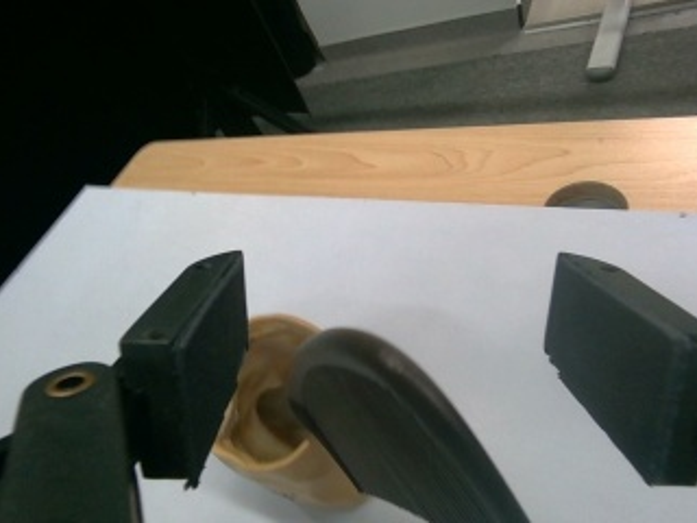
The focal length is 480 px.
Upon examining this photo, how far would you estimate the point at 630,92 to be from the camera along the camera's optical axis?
1.173 m

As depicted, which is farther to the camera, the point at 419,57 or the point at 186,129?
the point at 419,57

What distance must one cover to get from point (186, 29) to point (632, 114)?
4.055 ft

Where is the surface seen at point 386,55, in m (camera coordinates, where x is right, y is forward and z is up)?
(0.141, 1.735, 0.758)

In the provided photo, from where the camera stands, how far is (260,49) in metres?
1.449

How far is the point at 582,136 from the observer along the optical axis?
0.337 metres

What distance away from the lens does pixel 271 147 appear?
50.0cm

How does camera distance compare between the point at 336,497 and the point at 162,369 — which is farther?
the point at 336,497

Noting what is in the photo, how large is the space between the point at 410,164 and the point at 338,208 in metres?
0.077

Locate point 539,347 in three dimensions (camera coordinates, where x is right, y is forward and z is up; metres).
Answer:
(0.098, 0.241, -0.044)

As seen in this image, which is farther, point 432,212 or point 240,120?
point 240,120

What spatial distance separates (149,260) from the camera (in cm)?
43.1

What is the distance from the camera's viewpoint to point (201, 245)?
1.353ft

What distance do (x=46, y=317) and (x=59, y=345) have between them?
2.00 inches

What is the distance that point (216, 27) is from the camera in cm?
142.8

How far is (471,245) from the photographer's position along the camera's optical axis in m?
0.295

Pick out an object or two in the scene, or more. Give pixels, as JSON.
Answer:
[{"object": "dark curved handle", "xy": [388, 434]}]

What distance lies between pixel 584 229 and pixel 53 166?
122.3 centimetres
